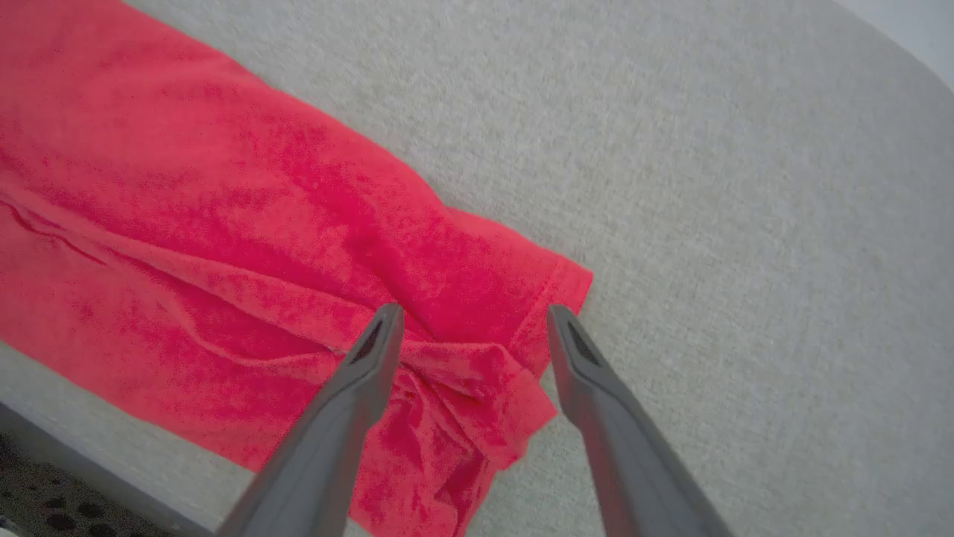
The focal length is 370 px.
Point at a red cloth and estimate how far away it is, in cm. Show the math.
Location: (217, 228)
Edges: (159, 425), (328, 116)
Size in pixels = √((328 − 159)² + (425 − 116)²) = 352 px
Actual size ≈ 14.2 cm
Depth = focal length × actual size / size in pixels = 370 × 14.2 / 352 = 14.9 cm
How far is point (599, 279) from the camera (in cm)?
16.6
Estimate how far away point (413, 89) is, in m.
0.173
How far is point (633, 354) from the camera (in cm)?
16.3
